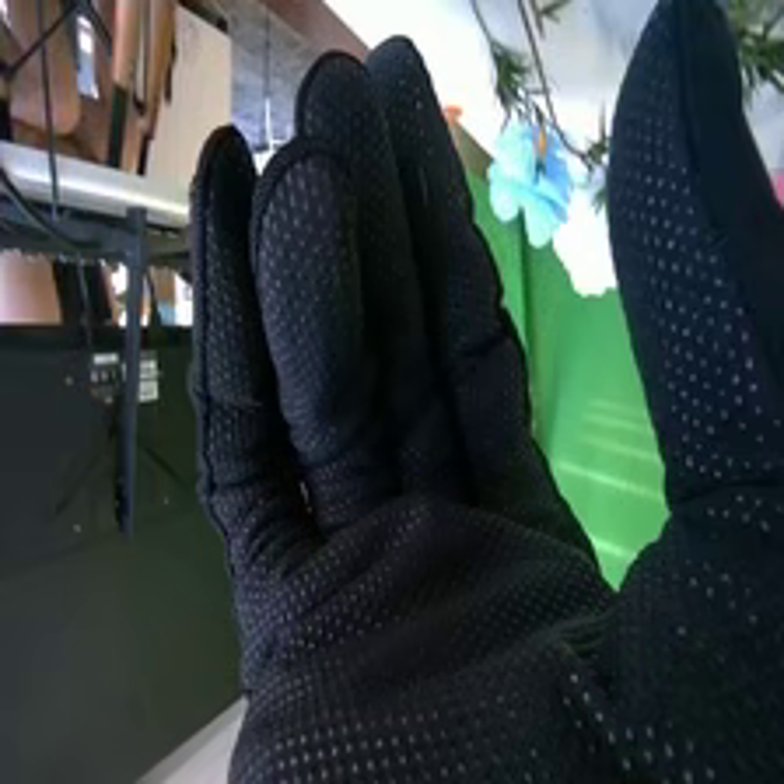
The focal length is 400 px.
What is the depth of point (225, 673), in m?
0.664
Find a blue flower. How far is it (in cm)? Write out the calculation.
Position in the image: (530, 176)
Edge pixels: (492, 178), (568, 193)
Size in pixels = sqrt((568 - 492)^2 + (193 - 178)^2) = 77 px
Real size ≈ 4.1 cm
Distance from the camera = focal length * real size / size in pixels = 400 * 4.1 / 77 = 21.3 cm
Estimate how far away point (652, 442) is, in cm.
81.0
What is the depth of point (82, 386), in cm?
50.3
